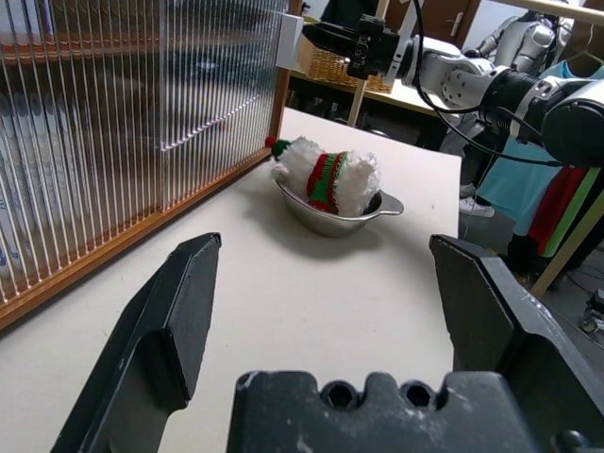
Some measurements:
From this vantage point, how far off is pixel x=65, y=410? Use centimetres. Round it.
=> 19 centimetres
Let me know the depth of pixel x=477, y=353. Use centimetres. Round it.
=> 8 centimetres
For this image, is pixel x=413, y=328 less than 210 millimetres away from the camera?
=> no
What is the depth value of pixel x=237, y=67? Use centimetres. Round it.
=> 38 centimetres
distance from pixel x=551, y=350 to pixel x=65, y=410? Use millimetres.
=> 221 millimetres
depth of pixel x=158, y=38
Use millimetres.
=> 273 millimetres
